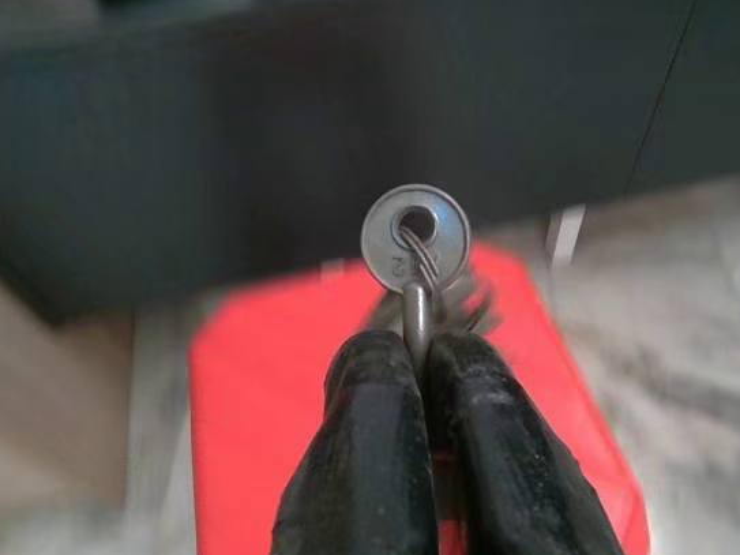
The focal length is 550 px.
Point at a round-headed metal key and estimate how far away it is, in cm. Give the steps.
Location: (425, 210)
Edge pixels: (362, 244), (469, 230)
Size in pixels = sqrt((469 - 362)^2 + (244 - 230)^2) = 108 px
Actual size: about 2.2 cm
Distance from the camera = focal length * actual size / size in pixels = 550 * 2.2 / 108 = 11.2 cm
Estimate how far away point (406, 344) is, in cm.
9.8
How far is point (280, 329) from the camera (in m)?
0.415
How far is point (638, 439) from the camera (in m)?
0.815
